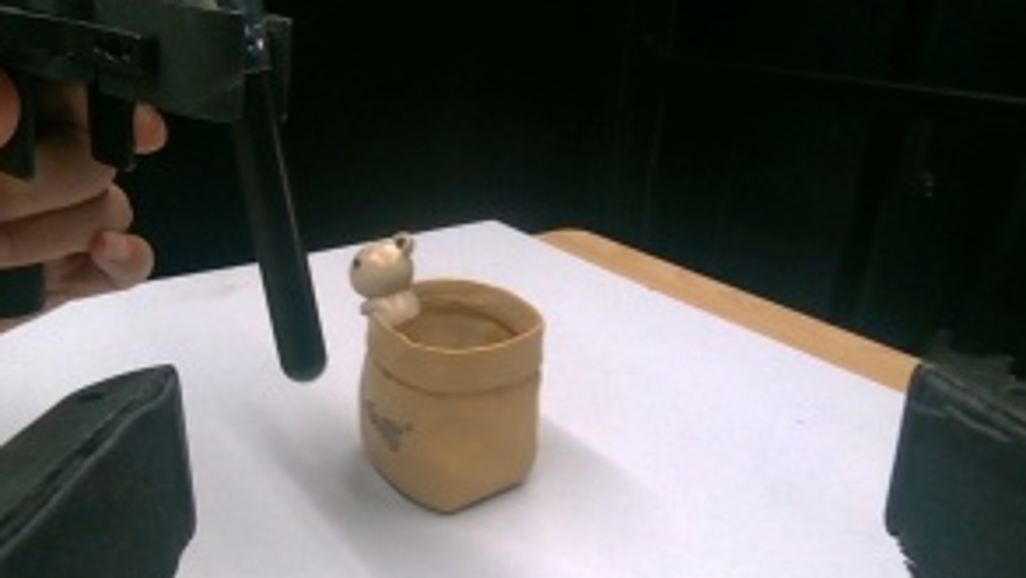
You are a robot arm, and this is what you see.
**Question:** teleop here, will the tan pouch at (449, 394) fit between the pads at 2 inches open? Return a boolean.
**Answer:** False

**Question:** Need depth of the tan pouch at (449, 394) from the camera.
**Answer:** 296 millimetres.

